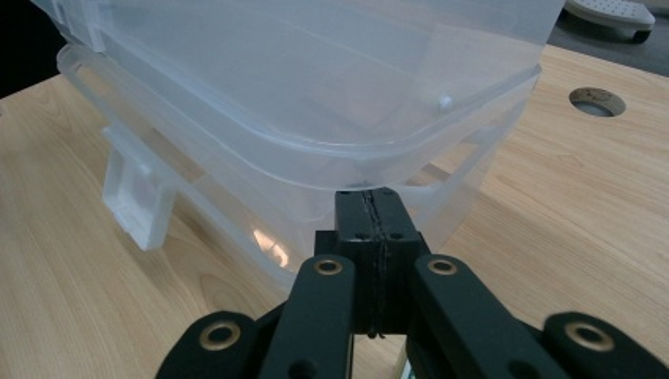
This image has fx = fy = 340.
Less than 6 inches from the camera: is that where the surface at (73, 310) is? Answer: No.
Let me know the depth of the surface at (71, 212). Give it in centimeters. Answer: 30.0 centimeters.
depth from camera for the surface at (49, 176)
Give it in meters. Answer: 0.331 meters.
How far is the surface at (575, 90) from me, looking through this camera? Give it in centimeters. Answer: 36.5 centimeters.
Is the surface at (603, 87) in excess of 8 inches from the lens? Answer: Yes.
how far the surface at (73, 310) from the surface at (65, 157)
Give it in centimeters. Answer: 18.3 centimeters.
